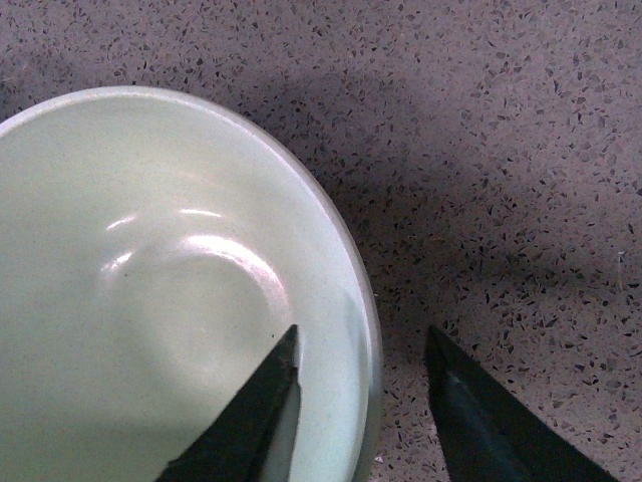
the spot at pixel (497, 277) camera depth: 0.132 meters
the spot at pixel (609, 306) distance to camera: 0.125 meters
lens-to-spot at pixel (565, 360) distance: 0.126 meters
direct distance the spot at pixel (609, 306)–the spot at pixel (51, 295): 0.186 meters
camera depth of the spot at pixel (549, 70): 0.134 meters
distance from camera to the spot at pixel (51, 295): 0.138 meters
